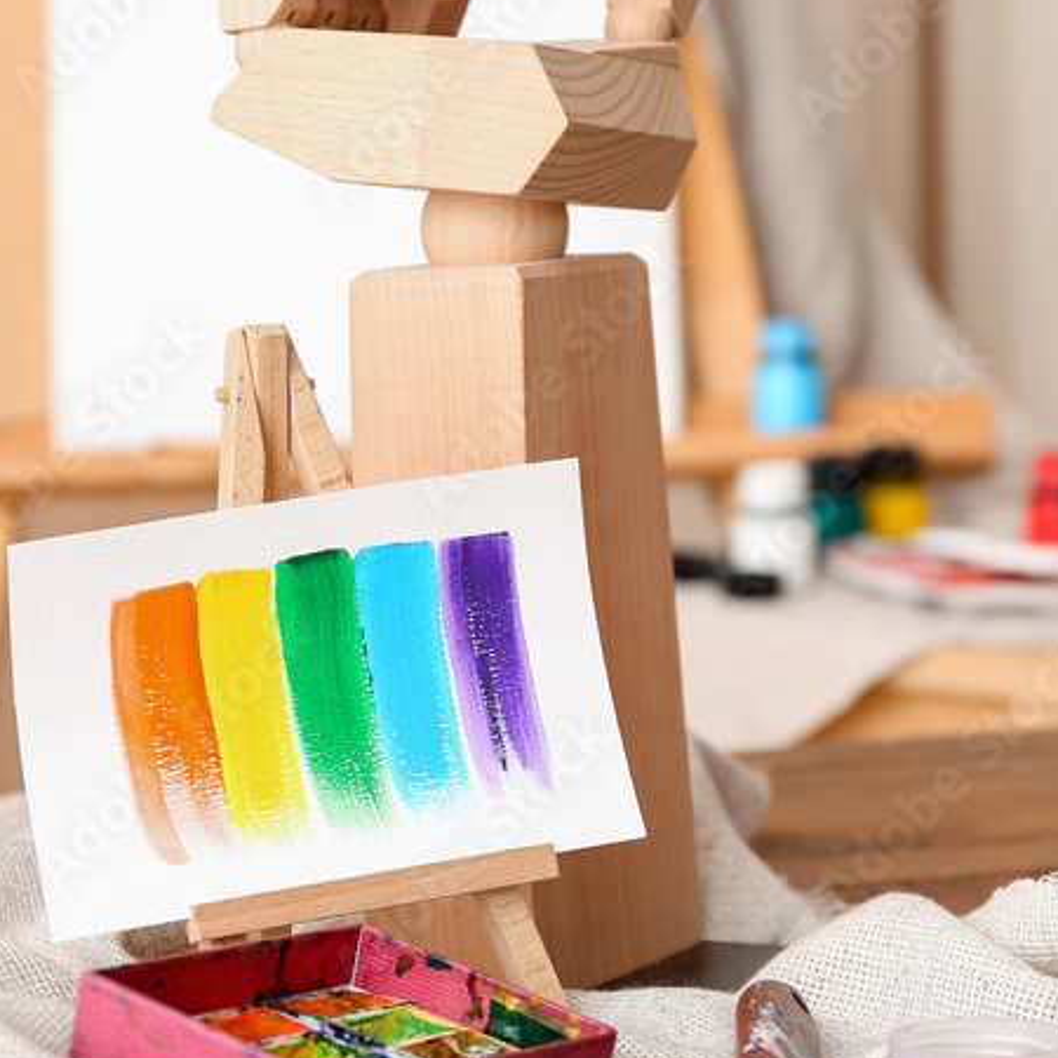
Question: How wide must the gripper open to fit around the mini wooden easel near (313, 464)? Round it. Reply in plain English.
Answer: In reality, the mini wooden easel near (313, 464) is 9 cm wide.

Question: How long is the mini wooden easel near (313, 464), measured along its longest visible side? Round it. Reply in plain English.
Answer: The maximum extent of the mini wooden easel near (313, 464) is roughly 17 cm.

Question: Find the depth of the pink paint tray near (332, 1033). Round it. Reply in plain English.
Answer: As far as I can tell, the pink paint tray near (332, 1033) is 75 cm from the camera.

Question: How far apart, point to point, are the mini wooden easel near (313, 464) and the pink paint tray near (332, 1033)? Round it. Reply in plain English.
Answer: Measured in 3D, the distance from the mini wooden easel near (313, 464) to the pink paint tray near (332, 1033) is 15 cm.

